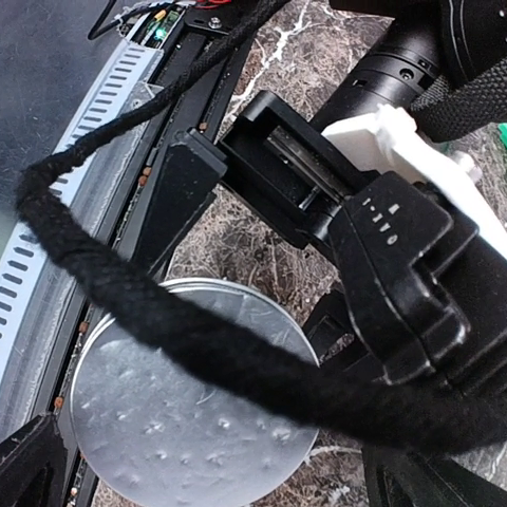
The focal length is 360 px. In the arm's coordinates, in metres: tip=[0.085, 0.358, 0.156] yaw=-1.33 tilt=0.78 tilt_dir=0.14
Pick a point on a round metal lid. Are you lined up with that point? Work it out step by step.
Round metal lid: pixel (170, 440)
Spot straight below the gripper: (210, 431)
Gap right in the picture: about -0.013 m
Gap up in the picture: about -0.003 m
Picture right, in the arm's axes = (cos(yaw), sin(yaw)) = (cos(-1.33), sin(-1.33)) = (0.238, -0.971)
Picture up, in the arm's axes = (-sin(yaw), cos(yaw)) = (0.971, 0.238)
Move = gap right * picture right + gap up * picture up = -0.013 * (0.238, -0.971) + (-0.003) * (0.971, 0.238) = (-0.006, 0.012) m
Target = tip + move = (0.085, 0.358) + (-0.006, 0.012) = (0.079, 0.370) m
Distance to move = sqrt((-0.006)^2 + 0.012^2) = 0.013 m
Lined up (within 0.02 m)? 0.013 < 0.02, so yes
